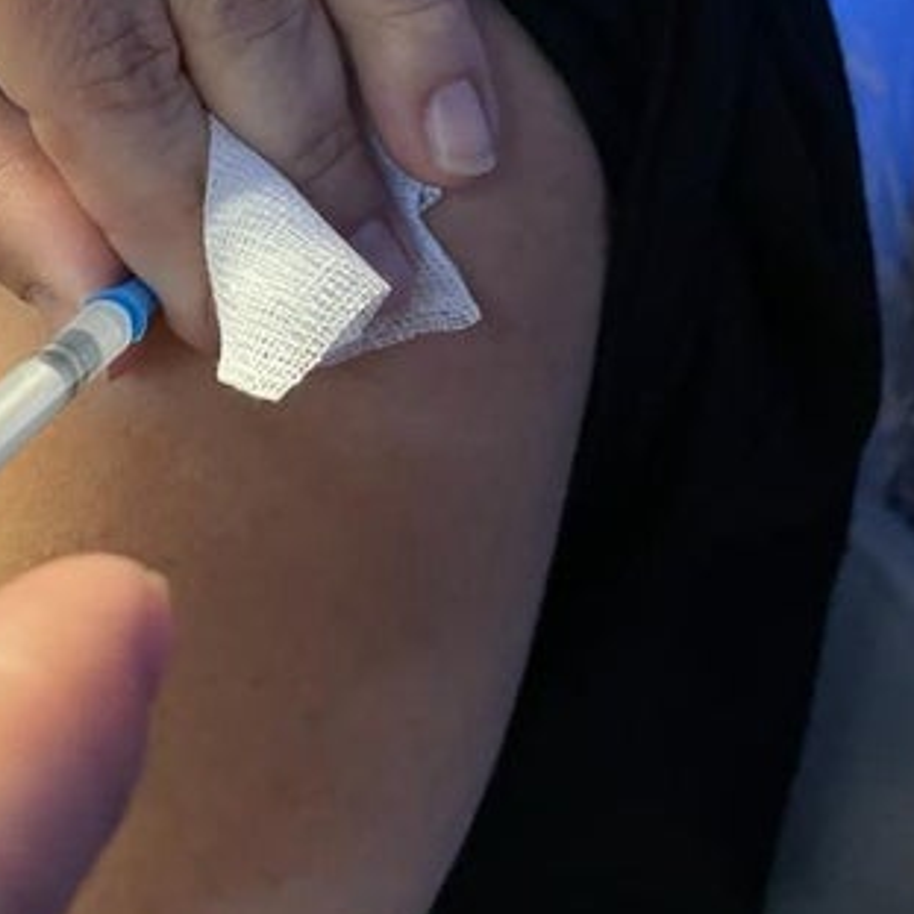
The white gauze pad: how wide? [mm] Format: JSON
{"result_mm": 43}
